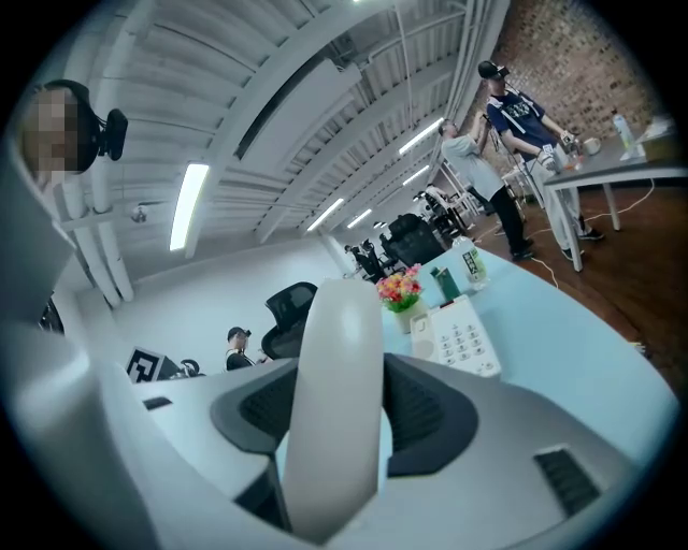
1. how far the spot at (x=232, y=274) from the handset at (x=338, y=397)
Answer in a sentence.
The handset at (x=338, y=397) lies at a distance from the spot at (x=232, y=274) of about 3.35 m.
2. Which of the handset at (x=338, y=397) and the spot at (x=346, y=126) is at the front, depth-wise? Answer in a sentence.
Of the handset at (x=338, y=397) and the spot at (x=346, y=126), the one in front from the camera's view is the handset at (x=338, y=397).
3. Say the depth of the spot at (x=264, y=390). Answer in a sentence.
From the viewpoint of this photo, the spot at (x=264, y=390) is 0.06 m away.
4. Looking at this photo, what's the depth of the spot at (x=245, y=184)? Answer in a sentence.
The spot at (x=245, y=184) appears at a camera distance of 2.18 m.
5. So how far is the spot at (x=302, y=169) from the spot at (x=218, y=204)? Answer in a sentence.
A straight line from the spot at (x=302, y=169) to the spot at (x=218, y=204) would be 1.60 m long.
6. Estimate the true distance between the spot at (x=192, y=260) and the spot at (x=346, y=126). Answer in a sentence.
As the crow flies, the spot at (x=192, y=260) to the spot at (x=346, y=126) is 3.48 m.
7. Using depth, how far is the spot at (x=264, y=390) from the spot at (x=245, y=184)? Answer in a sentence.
distance from the spot at (x=264, y=390) to the spot at (x=245, y=184) is roughly 3.01 m
